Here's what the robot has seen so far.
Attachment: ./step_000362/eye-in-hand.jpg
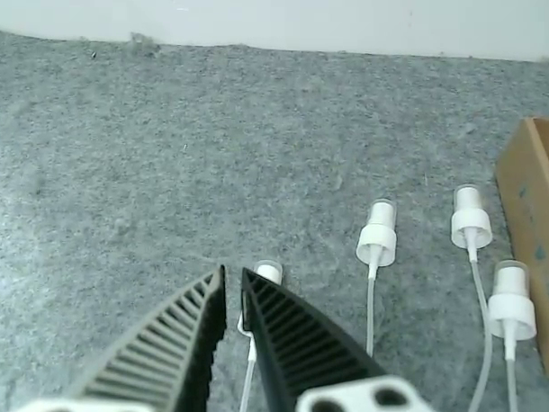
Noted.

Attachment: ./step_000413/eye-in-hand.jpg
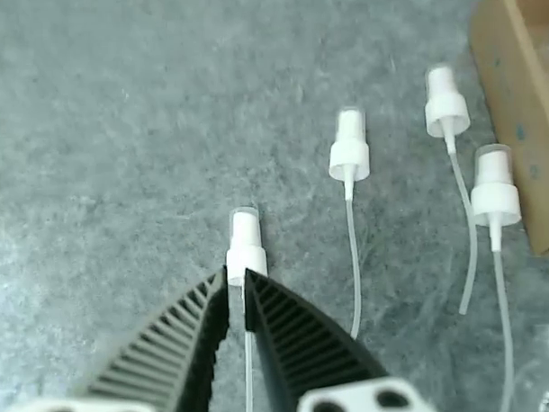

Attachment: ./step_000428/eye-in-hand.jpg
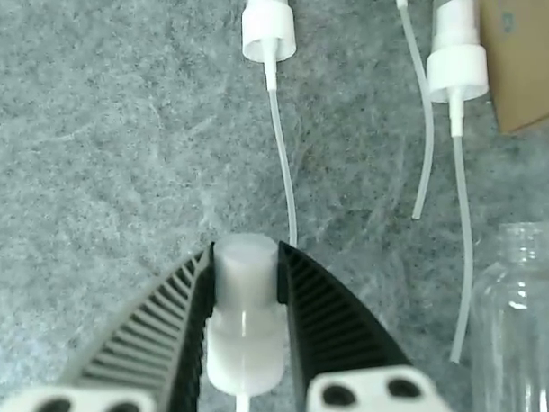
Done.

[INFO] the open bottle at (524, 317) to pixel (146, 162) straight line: 0.171 m
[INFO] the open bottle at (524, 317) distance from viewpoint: 0.163 m
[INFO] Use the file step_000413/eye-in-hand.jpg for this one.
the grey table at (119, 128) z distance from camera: 0.303 m
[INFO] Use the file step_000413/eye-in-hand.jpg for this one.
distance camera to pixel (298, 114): 0.288 m
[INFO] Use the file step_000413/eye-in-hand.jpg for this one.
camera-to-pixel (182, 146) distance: 0.288 m
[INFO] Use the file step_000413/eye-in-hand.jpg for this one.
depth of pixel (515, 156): 0.248 m
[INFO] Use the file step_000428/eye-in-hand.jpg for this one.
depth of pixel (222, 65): 0.182 m
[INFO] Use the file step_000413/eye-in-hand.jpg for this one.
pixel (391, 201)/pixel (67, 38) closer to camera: pixel (391, 201)
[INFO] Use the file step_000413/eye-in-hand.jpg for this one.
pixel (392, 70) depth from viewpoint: 0.302 m
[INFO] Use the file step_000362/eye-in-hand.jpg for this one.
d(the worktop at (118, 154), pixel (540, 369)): 0.360 m
